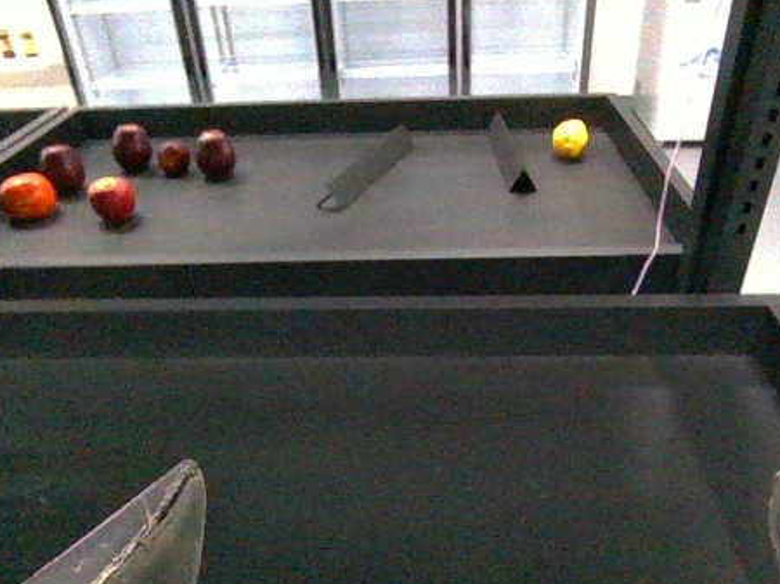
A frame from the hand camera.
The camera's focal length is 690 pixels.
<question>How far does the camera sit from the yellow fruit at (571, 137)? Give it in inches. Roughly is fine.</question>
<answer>around 52 in</answer>
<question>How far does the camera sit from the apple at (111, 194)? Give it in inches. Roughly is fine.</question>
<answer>around 45 in</answer>
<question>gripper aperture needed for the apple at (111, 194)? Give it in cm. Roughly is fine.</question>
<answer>around 7 cm</answer>
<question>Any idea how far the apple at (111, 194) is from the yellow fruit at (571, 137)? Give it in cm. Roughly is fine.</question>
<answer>around 83 cm</answer>
